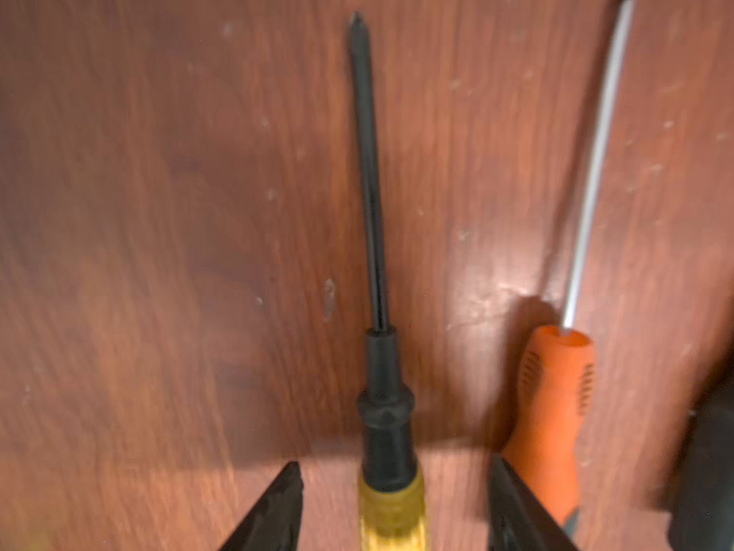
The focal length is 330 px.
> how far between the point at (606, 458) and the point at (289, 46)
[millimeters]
About 152mm.
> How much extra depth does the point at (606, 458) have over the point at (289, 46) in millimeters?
About 35mm.
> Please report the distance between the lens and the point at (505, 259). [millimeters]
About 87mm.
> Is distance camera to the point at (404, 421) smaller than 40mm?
No.
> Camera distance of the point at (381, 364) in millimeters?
About 90mm.
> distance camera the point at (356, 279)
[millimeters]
About 89mm.
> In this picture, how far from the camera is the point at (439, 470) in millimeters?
About 110mm.
